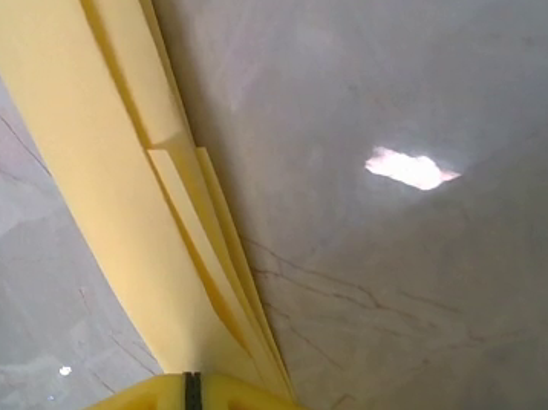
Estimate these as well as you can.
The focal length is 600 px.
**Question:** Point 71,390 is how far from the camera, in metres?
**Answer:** It's roughly 0.153 m from the lens.

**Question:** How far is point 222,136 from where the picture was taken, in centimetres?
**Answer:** Estimated at 7.0 cm.

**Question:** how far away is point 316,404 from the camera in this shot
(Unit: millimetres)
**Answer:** Maybe 78 mm.

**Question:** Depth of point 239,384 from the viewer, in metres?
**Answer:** Around 0.085 m.

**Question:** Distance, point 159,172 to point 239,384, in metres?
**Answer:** About 0.032 m apart.

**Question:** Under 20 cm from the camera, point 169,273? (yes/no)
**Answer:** yes

